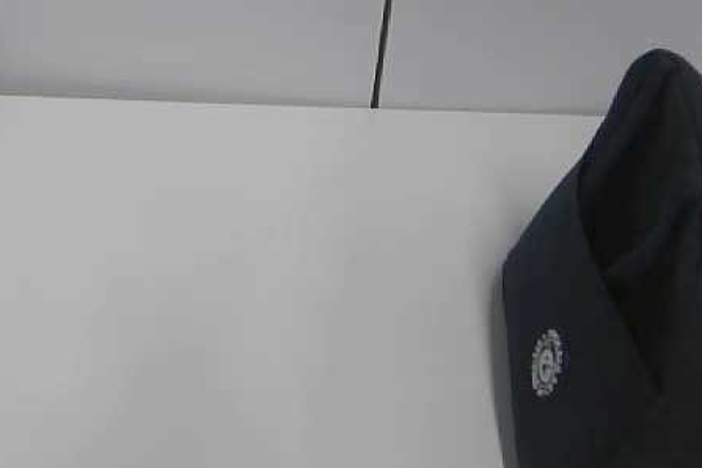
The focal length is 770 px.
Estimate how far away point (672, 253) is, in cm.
33.8
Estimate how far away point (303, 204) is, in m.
0.573
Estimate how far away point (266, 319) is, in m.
0.489
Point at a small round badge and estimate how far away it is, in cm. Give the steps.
Position in the image: (545, 363)
Endpoints: (547, 330), (547, 396)
Apparent span = 396 − 330 = 66 px
Real span ≈ 3.7 cm
Distance = focal length × real span ÷ apparent span = 770 × 3.7 ÷ 66 = 43.2 cm
